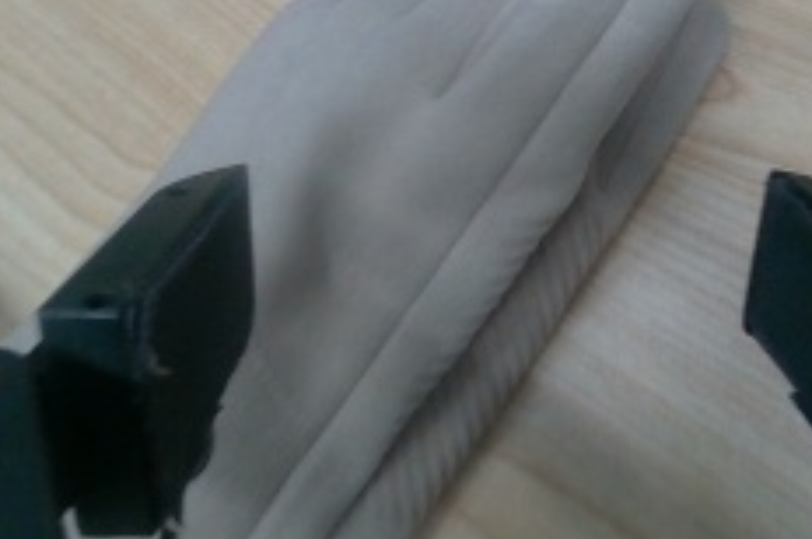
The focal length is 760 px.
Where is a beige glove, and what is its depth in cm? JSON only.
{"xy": [418, 106], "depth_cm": 14.4}
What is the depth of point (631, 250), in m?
0.16
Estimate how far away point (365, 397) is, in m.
0.14
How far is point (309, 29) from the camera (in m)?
0.16
